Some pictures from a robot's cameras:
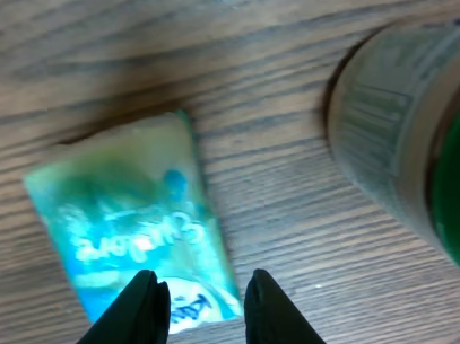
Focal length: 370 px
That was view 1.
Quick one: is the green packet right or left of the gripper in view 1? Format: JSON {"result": "left"}
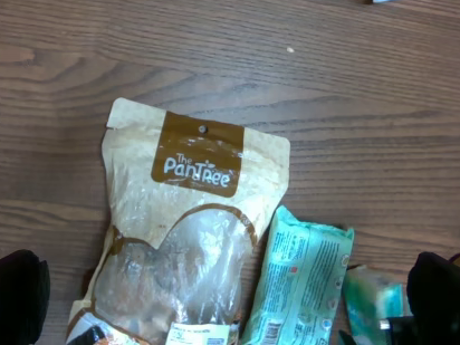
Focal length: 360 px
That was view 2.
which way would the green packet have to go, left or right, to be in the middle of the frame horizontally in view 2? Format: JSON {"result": "left"}
